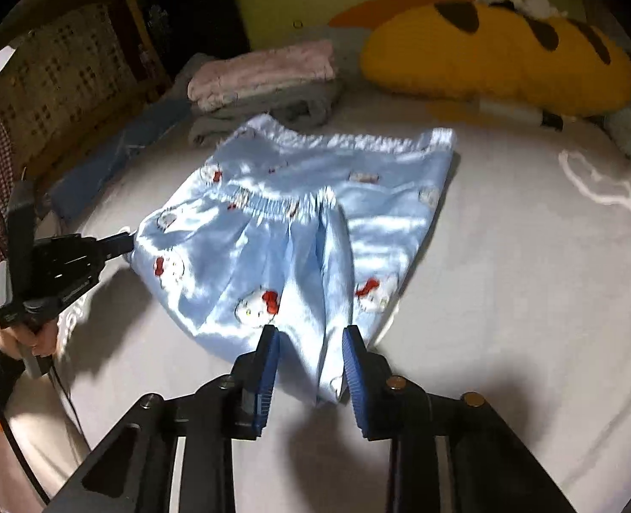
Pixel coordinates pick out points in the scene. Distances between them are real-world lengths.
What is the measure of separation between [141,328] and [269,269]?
144 millimetres

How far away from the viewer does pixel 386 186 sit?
0.220 m

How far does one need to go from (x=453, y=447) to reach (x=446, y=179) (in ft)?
0.755

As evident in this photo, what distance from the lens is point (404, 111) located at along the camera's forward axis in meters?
0.361

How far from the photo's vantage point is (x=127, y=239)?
232 mm

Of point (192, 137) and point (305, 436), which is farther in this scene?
point (192, 137)

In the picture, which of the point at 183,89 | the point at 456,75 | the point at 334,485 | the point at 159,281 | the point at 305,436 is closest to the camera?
the point at 334,485

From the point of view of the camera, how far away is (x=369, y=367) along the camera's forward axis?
0.088m

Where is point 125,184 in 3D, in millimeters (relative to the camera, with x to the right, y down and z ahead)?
(-447, -175, 480)

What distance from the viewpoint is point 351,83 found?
529mm

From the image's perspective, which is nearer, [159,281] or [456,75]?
[159,281]

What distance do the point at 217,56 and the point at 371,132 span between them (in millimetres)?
1056

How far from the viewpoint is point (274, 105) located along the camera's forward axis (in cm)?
38.9

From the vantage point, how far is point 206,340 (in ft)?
0.463

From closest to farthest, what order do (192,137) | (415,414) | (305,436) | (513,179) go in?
(415,414) → (305,436) → (513,179) → (192,137)

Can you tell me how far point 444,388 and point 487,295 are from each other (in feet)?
0.217

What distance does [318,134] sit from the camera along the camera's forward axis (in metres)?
0.372

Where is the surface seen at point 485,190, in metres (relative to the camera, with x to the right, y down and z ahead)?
(0.159, -0.063, 0.201)

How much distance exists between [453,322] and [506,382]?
5.1 cm

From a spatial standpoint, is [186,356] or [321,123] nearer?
[186,356]

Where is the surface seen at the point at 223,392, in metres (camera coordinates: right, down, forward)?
(-0.029, 0.042, 0.070)

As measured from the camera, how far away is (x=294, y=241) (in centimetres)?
17.1

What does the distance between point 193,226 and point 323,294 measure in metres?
0.126
